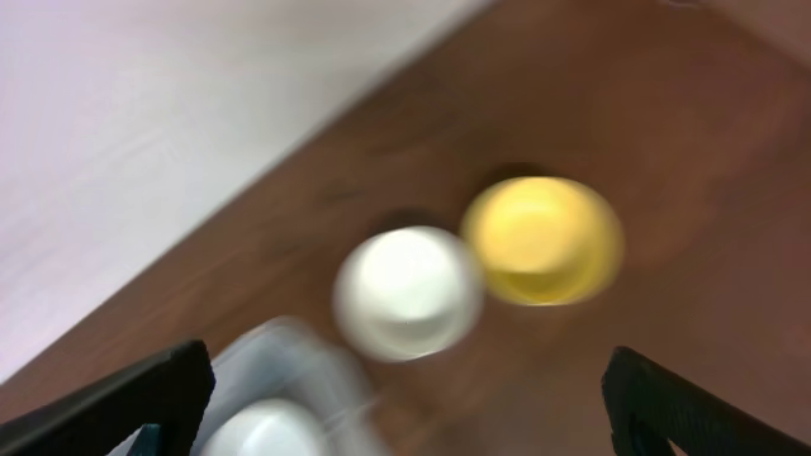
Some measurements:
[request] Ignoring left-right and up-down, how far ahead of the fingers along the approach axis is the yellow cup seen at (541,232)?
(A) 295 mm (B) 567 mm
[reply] (A)
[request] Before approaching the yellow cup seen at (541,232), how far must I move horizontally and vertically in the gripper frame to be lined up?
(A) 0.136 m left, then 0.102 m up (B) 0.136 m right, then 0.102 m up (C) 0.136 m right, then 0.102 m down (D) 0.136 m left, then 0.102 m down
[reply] (C)
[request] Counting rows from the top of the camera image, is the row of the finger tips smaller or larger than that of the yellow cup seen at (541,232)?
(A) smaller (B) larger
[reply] (B)
